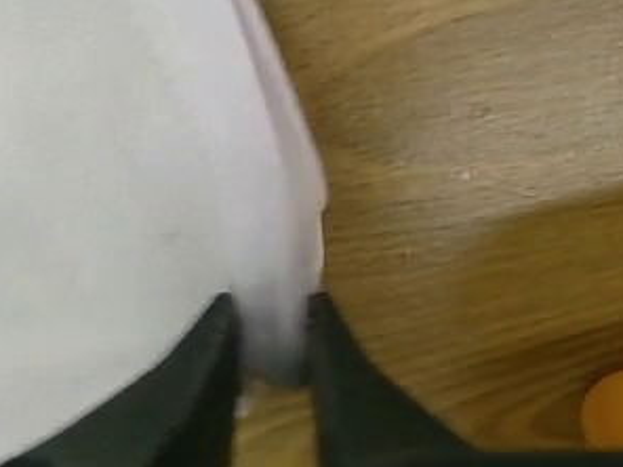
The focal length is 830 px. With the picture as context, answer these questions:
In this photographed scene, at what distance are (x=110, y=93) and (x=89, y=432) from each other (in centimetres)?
6.5

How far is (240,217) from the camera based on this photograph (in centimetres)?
14.0

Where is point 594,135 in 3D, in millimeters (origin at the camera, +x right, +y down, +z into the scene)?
(48, -17, 141)

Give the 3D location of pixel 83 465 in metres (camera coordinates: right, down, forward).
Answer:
(-0.021, 0.021, 0.077)

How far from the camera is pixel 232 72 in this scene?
0.131 meters

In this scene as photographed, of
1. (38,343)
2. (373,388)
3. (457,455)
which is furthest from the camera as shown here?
(38,343)

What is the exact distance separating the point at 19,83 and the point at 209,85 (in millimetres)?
31

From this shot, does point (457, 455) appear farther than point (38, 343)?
No

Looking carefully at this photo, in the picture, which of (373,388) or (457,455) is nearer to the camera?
(457,455)

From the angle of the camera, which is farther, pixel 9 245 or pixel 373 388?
pixel 9 245

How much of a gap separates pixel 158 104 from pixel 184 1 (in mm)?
17

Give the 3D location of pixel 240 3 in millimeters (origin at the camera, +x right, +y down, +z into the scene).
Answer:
(-11, -36, 129)

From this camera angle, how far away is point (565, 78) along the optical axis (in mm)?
137

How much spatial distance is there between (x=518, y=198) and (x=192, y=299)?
0.060 metres

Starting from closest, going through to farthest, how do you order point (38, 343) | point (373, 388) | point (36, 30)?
point (373, 388)
point (36, 30)
point (38, 343)

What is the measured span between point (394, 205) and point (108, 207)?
0.163ft

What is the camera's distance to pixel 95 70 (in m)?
0.133

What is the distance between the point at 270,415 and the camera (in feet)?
0.537

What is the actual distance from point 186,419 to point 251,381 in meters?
0.071

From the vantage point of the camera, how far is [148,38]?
0.130 metres

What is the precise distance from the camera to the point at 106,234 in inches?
5.64

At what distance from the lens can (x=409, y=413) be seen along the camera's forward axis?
0.093m

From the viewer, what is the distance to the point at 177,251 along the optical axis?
144 millimetres
